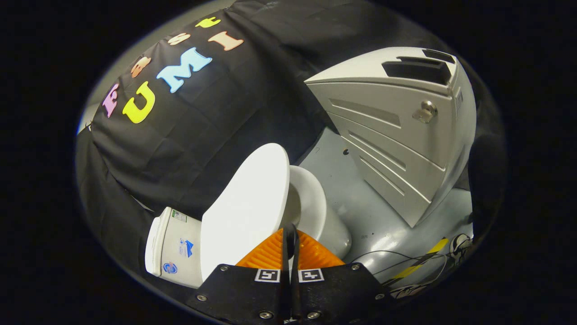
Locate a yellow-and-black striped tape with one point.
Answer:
(421, 259)

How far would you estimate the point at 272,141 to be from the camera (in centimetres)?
104.5

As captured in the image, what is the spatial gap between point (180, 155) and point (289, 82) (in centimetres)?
96.2

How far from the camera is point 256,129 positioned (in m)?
0.953

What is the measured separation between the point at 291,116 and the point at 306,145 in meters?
0.315

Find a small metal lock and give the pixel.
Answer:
[425,111]

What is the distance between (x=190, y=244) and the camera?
31.5 centimetres

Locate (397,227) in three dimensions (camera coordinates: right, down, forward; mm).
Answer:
(393, 254, 408)

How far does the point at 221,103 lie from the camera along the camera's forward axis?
0.777m

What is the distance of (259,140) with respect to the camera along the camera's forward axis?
39.31 inches

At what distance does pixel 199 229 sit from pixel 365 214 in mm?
651

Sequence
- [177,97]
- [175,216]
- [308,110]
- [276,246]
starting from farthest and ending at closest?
[308,110] → [177,97] → [175,216] → [276,246]

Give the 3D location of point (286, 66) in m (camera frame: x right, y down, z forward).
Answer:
(-0.042, -0.820, 0.801)

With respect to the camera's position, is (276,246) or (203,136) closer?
(276,246)

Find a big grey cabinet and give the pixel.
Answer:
(397, 131)

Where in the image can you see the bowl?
[311, 212]

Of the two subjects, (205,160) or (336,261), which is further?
(205,160)

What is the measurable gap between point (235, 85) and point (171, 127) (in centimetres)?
53.3

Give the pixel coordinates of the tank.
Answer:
(174, 248)

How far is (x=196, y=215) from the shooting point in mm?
975

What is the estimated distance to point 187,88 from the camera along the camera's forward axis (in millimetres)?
626

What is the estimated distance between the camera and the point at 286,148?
1131 mm
